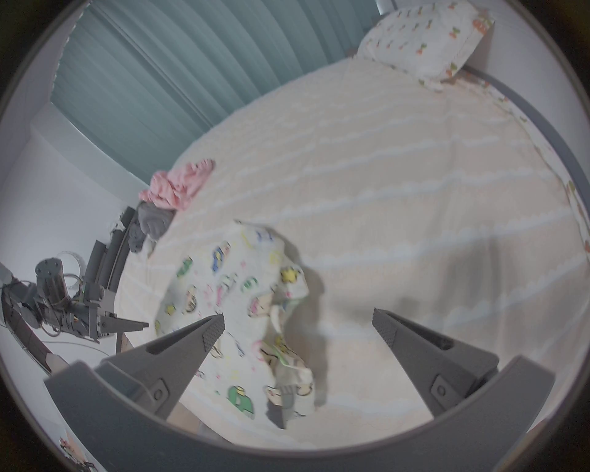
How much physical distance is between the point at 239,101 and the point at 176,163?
2.526 feet

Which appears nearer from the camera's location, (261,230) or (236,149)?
(261,230)

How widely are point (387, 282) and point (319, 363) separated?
0.110m

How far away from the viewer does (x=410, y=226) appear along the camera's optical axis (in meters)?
0.152

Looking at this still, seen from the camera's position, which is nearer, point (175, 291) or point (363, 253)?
point (363, 253)

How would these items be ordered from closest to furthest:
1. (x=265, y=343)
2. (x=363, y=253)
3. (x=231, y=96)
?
(x=265, y=343) → (x=363, y=253) → (x=231, y=96)

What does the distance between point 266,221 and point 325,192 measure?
105 mm

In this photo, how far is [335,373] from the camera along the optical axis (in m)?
0.127

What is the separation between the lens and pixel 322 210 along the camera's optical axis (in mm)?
215

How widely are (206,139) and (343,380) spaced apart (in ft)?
4.307

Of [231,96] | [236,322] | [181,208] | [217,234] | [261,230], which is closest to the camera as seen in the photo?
[236,322]

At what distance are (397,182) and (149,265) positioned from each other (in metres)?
0.753

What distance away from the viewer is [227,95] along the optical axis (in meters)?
1.016

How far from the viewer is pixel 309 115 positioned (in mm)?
360

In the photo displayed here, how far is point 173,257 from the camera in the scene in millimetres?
374

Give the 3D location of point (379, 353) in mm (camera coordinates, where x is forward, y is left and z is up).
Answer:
(119, -81, -111)

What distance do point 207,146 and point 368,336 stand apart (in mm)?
1039

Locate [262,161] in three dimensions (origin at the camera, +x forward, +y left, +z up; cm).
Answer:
(35.1, 7.5, 17.6)

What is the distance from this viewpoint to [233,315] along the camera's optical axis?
0.144 meters

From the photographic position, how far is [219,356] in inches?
6.24

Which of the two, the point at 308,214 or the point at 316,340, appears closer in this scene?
the point at 316,340

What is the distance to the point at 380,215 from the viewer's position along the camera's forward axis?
0.572 ft

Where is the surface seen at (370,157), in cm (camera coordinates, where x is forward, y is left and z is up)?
(21.6, -11.6, 12.1)
